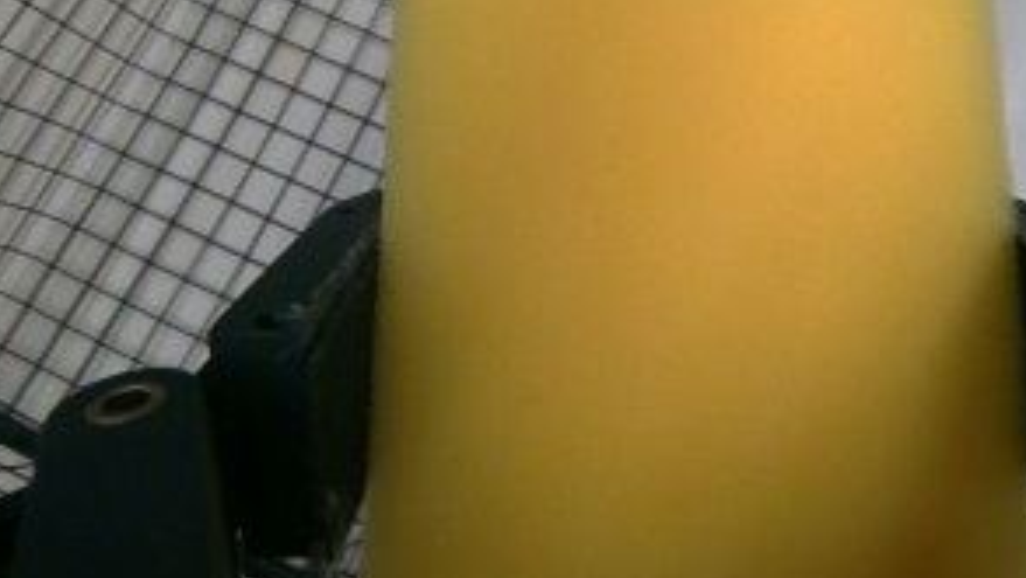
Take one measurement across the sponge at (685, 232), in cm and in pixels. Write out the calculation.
Actual size ≈ 6.6 cm
Edge pixels: (383, 232), (1010, 232)
Size in the image = 1010 - 383 = 627 px
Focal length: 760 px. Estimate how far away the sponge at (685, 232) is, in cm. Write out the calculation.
Distance = focal length · actual size / size in the image = 760 · 6.6 / 627 = 8.0 cm
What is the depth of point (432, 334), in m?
0.08
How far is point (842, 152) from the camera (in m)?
0.08
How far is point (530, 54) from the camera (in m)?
0.08
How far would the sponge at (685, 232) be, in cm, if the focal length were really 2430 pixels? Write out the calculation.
Distance = focal length · actual size / size in the image = 2430 · 6.6 / 627 = 25.6 cm
